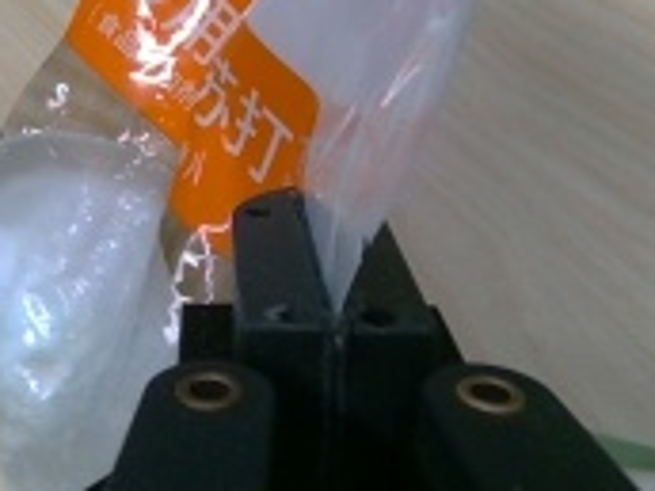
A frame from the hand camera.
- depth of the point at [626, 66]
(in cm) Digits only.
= 23.7
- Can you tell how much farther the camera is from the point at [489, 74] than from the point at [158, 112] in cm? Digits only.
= 8.5
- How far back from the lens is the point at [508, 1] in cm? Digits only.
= 24.9
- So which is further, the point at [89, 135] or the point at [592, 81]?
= point at [592, 81]
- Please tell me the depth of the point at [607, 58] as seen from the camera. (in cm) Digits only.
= 23.9
